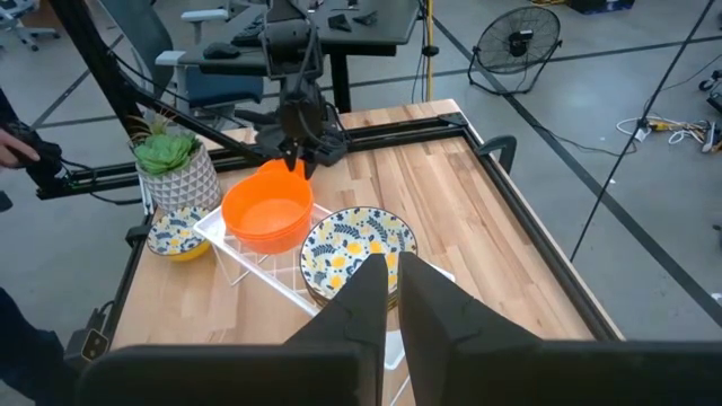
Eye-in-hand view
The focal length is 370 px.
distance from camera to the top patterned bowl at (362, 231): 43.1 cm
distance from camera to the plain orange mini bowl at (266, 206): 52.5 cm
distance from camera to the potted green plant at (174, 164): 67.3 cm
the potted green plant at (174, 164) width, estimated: 12.6 cm
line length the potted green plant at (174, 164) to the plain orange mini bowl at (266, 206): 26.7 cm
